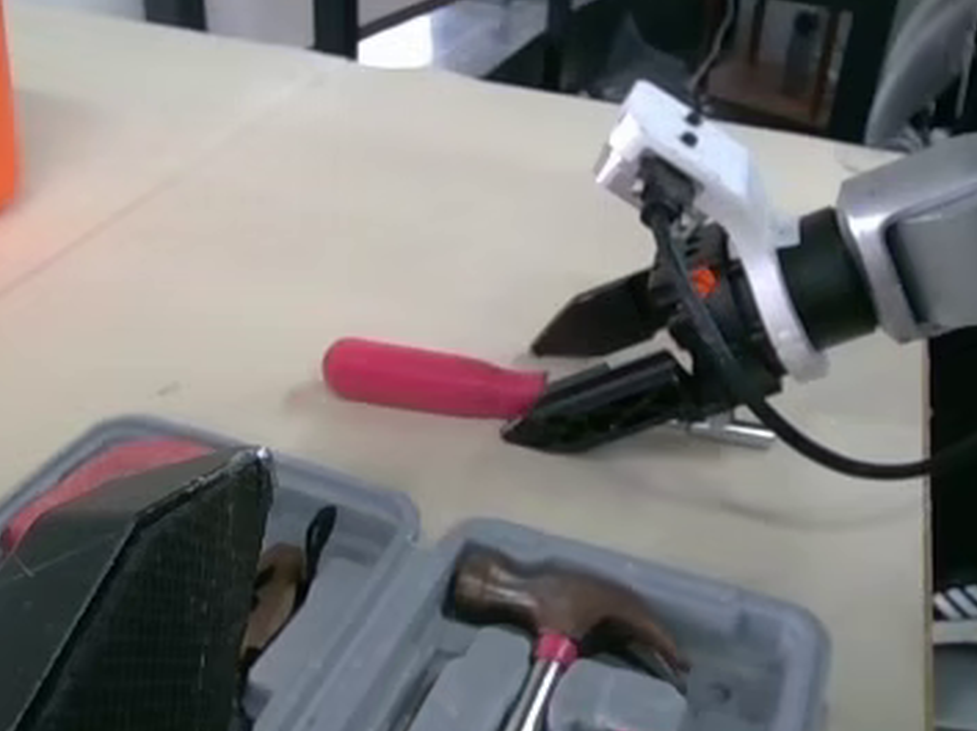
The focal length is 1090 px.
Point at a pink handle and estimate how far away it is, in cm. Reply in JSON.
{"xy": [368, 373], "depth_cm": 41.0}
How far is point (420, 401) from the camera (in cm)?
41.1
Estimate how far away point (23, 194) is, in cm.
54.3
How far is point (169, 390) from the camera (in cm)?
41.4
